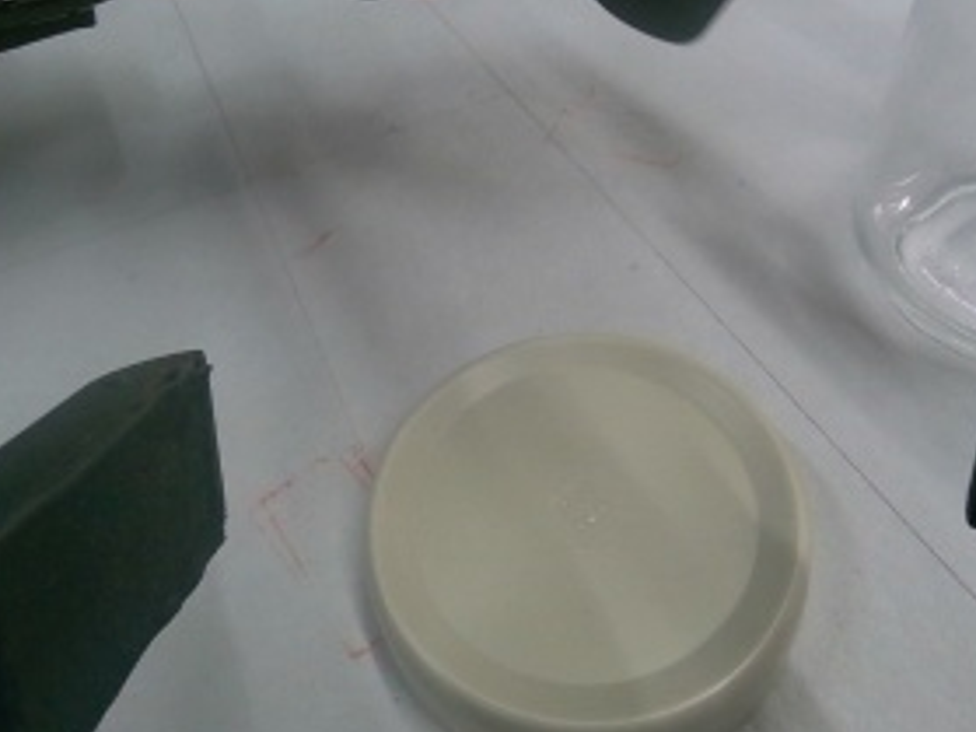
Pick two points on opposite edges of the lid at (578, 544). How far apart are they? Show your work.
Physical span: about 7.7 cm
Edge pixels: (369, 544), (809, 544)
Apparent span = 809 - 369 = 440 px
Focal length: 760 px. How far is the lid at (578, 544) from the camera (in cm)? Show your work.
Distance from the camera = focal length * physical span / apparent span = 760 * 7.7 / 440 = 13.3 cm
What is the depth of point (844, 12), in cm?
28.2
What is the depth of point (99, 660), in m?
0.065
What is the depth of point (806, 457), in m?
0.163
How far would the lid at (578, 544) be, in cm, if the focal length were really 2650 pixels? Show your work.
Distance from the camera = focal length * physical span / apparent span = 2650 * 7.7 / 440 = 46.4 cm
